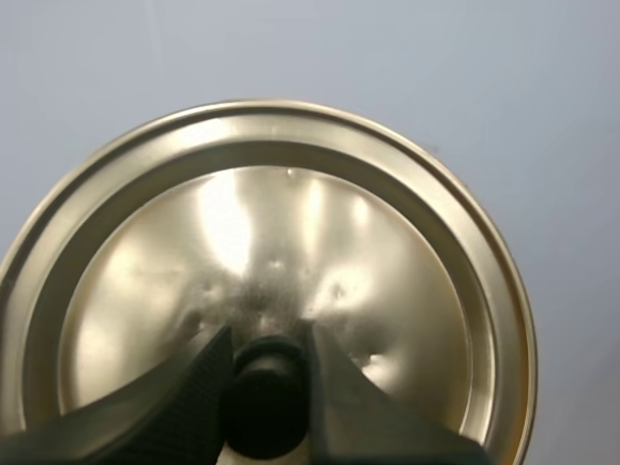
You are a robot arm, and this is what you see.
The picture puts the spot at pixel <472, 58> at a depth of 28.7 centimeters.
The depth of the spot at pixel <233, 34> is 29.1 centimeters.
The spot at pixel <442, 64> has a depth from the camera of 28.7 centimeters.
